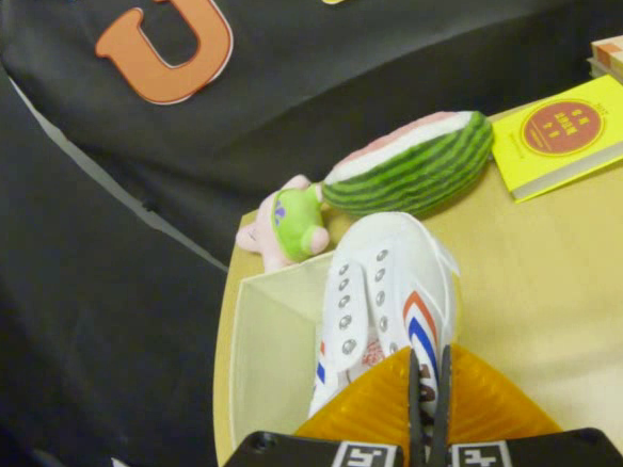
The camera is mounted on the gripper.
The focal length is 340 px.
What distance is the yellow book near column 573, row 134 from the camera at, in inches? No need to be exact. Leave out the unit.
15

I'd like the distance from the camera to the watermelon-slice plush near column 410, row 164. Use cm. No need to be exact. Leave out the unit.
44

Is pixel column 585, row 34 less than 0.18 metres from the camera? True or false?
false

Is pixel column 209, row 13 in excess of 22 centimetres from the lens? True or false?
true

